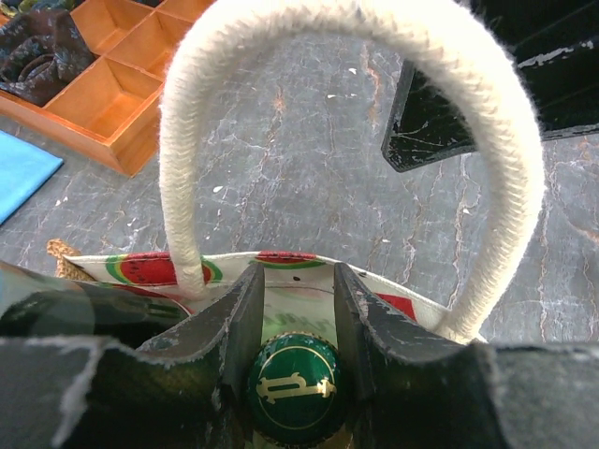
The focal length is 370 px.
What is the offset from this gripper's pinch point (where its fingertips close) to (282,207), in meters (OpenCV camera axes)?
(-0.019, -0.034, 0.183)

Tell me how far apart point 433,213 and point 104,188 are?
0.309 meters

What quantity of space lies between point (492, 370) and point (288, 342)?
0.232ft

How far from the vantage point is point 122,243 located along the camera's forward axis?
1.048 feet

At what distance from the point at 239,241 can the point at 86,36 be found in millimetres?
323

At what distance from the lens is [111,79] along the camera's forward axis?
0.383 m

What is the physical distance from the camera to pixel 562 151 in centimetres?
35.1

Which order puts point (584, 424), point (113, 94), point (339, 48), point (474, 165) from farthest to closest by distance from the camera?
point (339, 48) → point (113, 94) → point (474, 165) → point (584, 424)

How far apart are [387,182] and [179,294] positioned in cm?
23.7

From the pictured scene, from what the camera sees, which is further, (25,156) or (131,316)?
(25,156)

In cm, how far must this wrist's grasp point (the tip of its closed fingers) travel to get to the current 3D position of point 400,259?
17.6

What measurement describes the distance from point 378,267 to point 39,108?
0.337m

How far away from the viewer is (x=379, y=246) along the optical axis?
311mm

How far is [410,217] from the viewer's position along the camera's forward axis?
1.058ft

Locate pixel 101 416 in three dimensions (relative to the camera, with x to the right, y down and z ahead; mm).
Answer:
(-17, 16, 30)

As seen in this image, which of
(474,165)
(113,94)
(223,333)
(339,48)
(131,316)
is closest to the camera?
(223,333)

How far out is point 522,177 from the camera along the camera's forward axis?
0.232ft

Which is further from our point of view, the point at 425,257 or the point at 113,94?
the point at 113,94

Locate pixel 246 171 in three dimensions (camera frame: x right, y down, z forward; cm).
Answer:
(-5.6, -5.0, 35.2)

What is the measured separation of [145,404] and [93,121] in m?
0.425

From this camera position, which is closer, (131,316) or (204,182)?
(131,316)

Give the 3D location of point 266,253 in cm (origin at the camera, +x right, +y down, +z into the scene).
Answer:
(-1.6, 1.2, 14.8)

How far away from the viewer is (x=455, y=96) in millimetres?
59

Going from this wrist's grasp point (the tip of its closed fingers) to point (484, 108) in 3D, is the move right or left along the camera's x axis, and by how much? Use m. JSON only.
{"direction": "right", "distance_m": 0.032}

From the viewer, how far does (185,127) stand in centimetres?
8.4

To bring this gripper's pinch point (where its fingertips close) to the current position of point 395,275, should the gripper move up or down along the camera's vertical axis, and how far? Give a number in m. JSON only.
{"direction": "down", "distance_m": 0.023}

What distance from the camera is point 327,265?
14.6 centimetres
